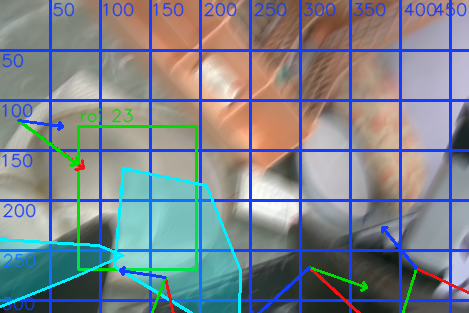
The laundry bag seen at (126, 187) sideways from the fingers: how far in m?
I'd say 0.080 m to the left.
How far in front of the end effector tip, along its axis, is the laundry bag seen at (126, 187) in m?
Roughly 0.138 m.
